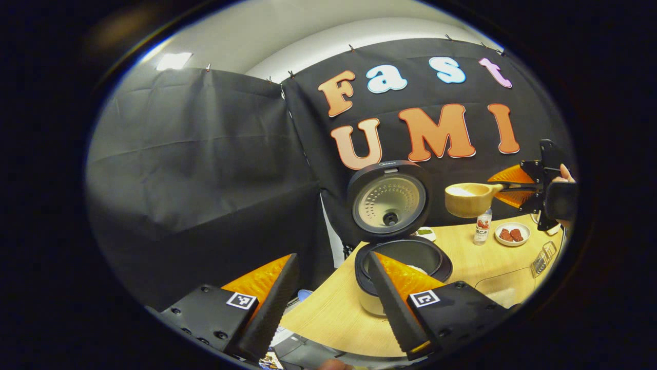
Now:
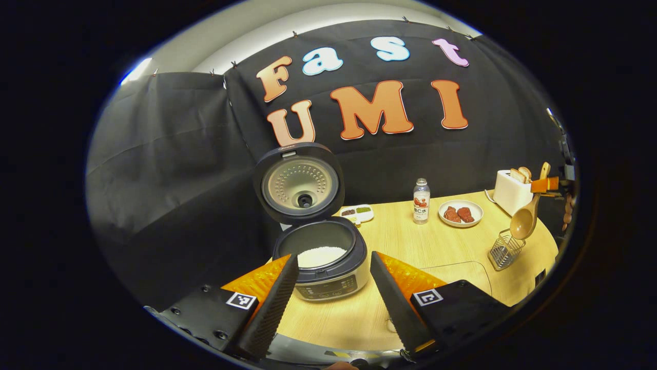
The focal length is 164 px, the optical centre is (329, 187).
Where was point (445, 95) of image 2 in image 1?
[500, 120]
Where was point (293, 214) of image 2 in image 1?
[374, 231]
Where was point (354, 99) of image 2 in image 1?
[422, 121]
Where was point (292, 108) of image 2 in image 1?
[359, 125]
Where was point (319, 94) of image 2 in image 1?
[386, 113]
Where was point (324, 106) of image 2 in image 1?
[392, 126]
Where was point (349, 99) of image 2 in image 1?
[417, 121]
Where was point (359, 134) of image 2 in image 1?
[426, 157]
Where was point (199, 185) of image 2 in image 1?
[258, 193]
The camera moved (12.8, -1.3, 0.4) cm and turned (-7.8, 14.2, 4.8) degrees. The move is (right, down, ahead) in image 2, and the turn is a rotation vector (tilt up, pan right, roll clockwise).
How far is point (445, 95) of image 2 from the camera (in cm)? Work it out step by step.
Match in image 1: (500, 120)
Lens distortion: too large to triangulate
Estimated depth ≈ 51.1 cm
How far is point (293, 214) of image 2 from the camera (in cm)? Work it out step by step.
Match in image 1: (374, 231)
Lens distortion: too large to triangulate
Estimated depth ≈ 44.4 cm
